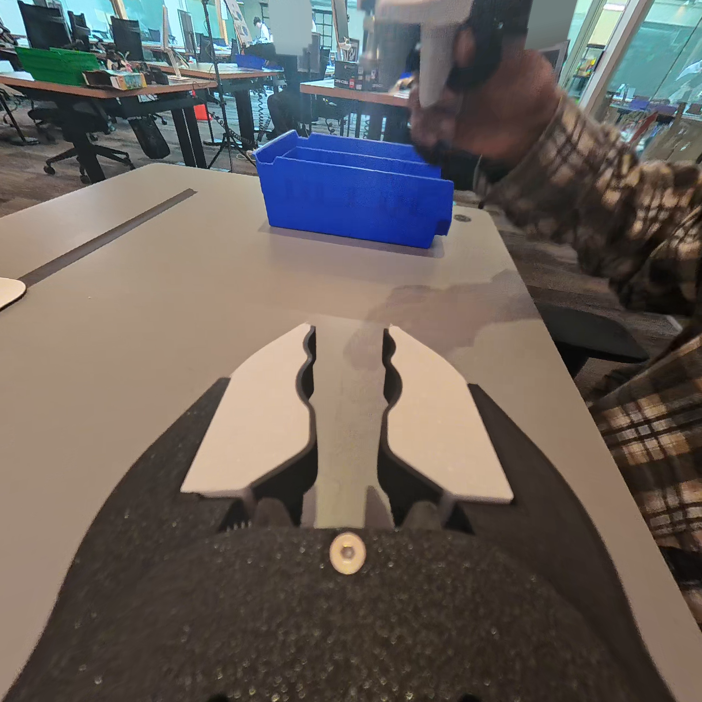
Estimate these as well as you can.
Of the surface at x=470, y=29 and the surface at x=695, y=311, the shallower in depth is the surface at x=470, y=29.
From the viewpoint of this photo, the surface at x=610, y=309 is 180 cm away.
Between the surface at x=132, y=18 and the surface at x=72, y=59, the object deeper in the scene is the surface at x=132, y=18.
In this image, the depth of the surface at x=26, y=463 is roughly 19 cm.
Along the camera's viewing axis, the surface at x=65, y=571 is 16 cm out.
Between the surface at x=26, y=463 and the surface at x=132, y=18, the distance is 823 cm.
